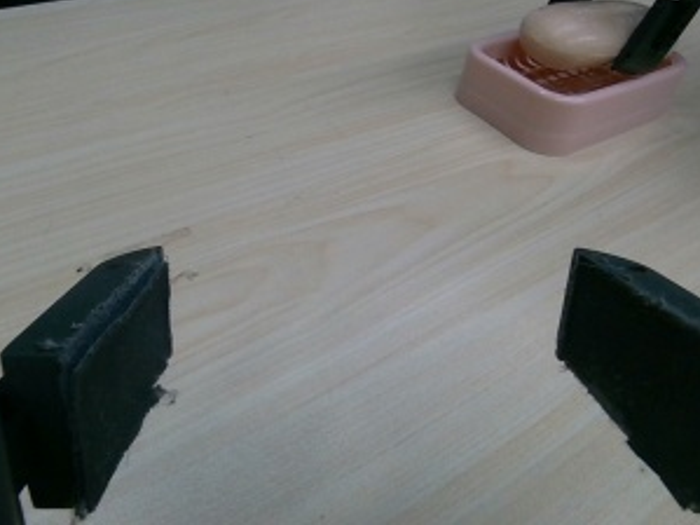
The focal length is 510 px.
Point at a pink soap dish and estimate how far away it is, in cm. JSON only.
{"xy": [556, 108], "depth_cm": 27.3}
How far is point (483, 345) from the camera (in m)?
0.197
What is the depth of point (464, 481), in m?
0.161
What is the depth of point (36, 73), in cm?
32.8
